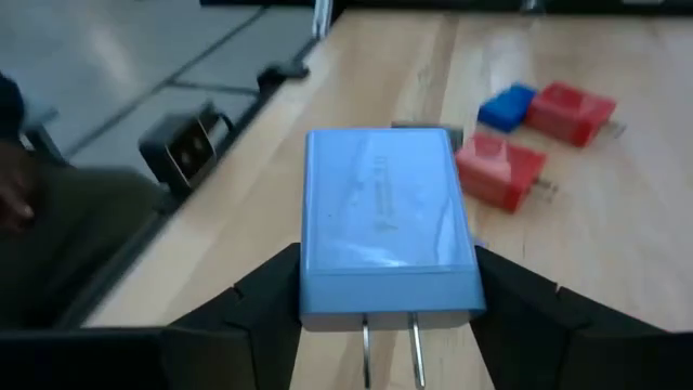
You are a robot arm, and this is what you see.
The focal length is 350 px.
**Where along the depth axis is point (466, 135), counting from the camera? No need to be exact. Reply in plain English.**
The distance from the camera to point (466, 135) is 317 mm.

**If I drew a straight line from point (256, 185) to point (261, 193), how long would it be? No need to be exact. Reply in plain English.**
From point (256, 185) to point (261, 193) it is 11 mm.

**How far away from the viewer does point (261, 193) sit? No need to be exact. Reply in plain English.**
In camera coordinates, point (261, 193) has a depth of 278 mm.

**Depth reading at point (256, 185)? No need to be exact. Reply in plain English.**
Seen from the camera, point (256, 185) lies at a depth of 285 mm.

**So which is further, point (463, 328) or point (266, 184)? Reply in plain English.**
Ranking point (463, 328) and point (266, 184) by depth, the farther comes out as point (266, 184).

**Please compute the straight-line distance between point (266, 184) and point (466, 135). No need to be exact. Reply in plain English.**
The straight-line distance between point (266, 184) and point (466, 135) is 182 mm.

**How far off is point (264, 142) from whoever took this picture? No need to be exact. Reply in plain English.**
The depth of point (264, 142) is 326 mm.

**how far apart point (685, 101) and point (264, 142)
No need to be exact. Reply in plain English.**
A string stretched from point (685, 101) to point (264, 142) would measure 404 mm.

